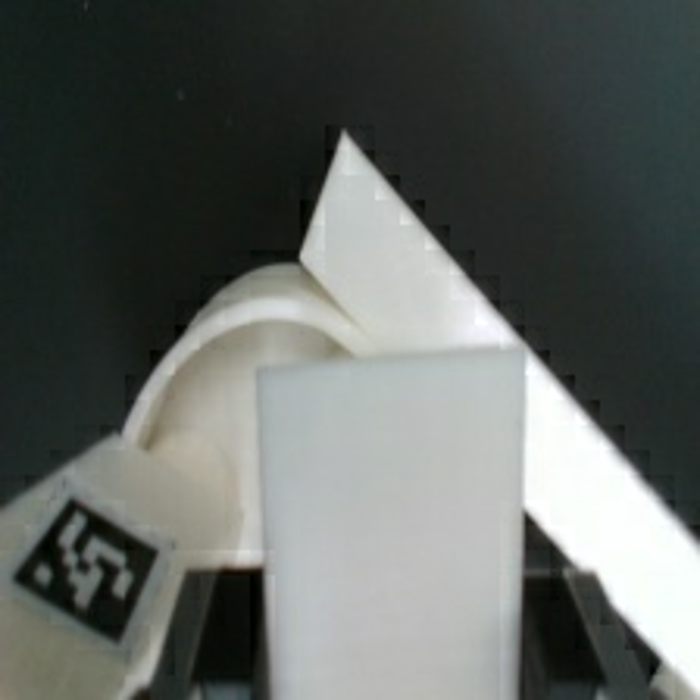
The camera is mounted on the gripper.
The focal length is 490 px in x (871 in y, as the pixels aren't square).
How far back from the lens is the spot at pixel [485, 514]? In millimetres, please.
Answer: 73
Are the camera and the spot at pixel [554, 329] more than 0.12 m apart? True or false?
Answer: True.
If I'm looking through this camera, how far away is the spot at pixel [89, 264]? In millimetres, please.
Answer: 152
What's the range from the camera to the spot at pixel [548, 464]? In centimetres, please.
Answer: 13
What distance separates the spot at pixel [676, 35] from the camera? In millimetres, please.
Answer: 146
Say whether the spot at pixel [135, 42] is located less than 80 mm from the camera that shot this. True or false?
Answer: False.
